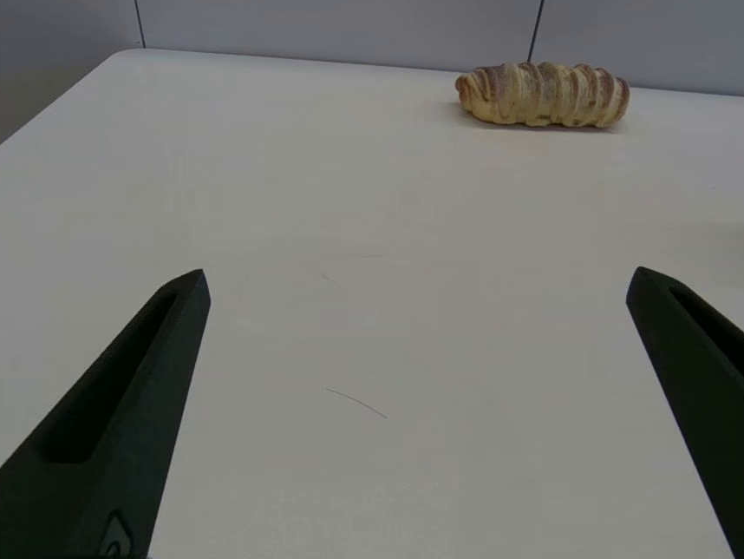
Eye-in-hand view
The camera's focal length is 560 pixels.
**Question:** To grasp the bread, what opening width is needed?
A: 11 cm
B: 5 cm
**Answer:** B

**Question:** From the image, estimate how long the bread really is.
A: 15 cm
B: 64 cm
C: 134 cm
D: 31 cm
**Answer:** A

